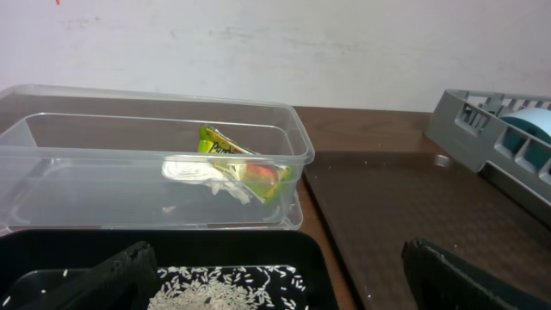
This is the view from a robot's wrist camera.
distance from camera to the black tray at (39, 252) (m): 0.23
sideways move to the black tray at (39, 252) (m; use signs: + is right): -0.20
